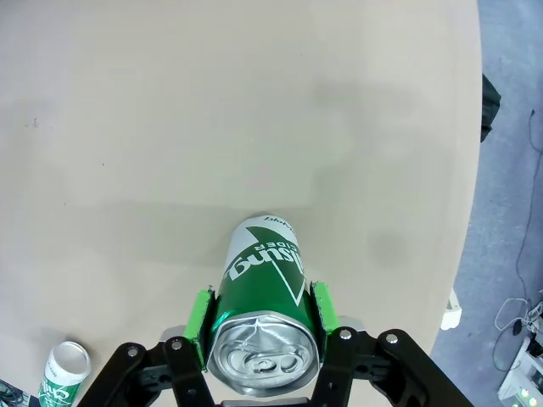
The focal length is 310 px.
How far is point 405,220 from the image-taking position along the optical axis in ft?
0.798

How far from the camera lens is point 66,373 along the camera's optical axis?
239 mm

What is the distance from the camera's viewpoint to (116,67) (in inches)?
8.41

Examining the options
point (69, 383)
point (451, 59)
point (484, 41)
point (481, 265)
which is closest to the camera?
point (451, 59)

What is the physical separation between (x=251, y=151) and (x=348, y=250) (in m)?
0.115

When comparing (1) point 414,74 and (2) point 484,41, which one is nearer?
(1) point 414,74

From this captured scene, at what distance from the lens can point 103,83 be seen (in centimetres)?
21.7

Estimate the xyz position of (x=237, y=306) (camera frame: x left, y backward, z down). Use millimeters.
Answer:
(14, -123, 41)

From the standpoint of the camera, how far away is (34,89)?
0.215m

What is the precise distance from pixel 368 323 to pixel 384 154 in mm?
158

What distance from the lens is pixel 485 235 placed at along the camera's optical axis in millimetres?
1202

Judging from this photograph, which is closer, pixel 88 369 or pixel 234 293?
pixel 234 293

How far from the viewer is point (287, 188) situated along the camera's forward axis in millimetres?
238

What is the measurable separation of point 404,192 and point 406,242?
4.5cm

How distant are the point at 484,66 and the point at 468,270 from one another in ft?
3.169

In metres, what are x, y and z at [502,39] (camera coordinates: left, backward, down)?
(-1.111, -0.979, -0.819)

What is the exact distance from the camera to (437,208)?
0.790 feet

